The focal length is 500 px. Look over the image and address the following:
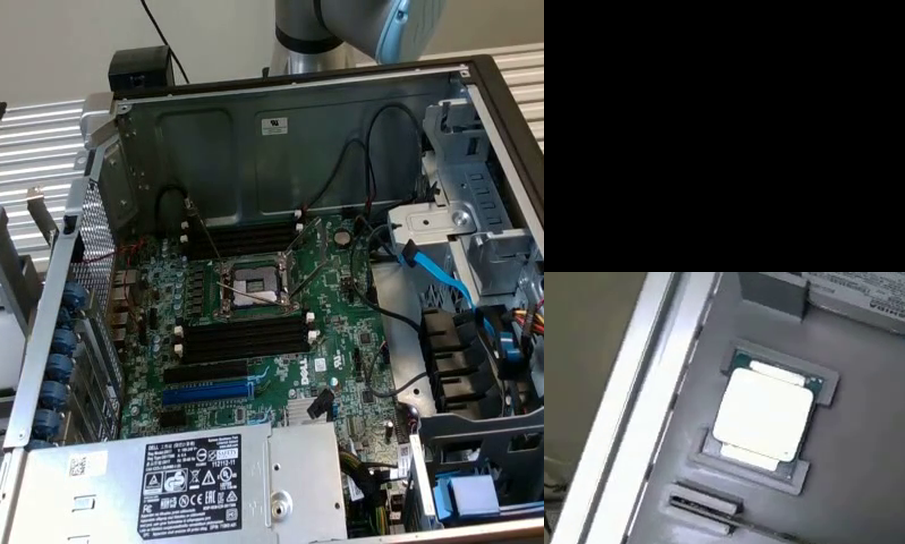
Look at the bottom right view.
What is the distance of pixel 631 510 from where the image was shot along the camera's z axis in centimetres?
26.5

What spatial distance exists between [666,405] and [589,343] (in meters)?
0.978

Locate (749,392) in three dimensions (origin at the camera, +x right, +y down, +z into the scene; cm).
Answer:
(1.3, -0.7, 24.7)

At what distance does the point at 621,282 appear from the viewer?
48.03 inches

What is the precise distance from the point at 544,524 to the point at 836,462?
975 millimetres

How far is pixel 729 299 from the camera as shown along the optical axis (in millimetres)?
273

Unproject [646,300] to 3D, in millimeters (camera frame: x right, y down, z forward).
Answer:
(-41, -57, 286)

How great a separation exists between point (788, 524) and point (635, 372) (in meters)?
0.115

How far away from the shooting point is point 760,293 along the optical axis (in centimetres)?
25.5

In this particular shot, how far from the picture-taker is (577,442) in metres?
1.158

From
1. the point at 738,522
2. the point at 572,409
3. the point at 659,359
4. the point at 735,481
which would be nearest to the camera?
the point at 738,522

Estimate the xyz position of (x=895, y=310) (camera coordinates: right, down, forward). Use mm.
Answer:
(79, -45, 227)

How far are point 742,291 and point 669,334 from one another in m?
0.048

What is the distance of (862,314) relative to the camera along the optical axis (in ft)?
0.804

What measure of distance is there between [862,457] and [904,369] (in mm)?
51

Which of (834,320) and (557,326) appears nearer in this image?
(834,320)

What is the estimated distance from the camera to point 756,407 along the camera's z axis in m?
0.246

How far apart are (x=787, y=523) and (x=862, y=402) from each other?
0.074 m

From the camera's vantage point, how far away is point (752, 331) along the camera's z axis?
0.267m

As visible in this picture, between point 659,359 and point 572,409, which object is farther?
point 572,409

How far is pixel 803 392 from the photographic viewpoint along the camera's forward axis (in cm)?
24.5

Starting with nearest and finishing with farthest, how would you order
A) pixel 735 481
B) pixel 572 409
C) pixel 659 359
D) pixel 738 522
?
1. pixel 738 522
2. pixel 735 481
3. pixel 659 359
4. pixel 572 409

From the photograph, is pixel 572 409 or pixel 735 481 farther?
pixel 572 409
